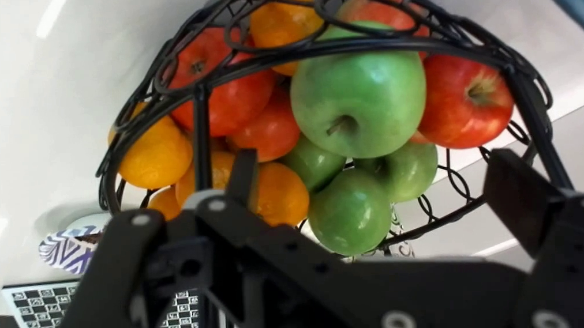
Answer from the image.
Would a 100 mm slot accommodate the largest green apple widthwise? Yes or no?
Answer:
Yes
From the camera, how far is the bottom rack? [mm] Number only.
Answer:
188
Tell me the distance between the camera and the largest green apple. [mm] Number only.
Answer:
199
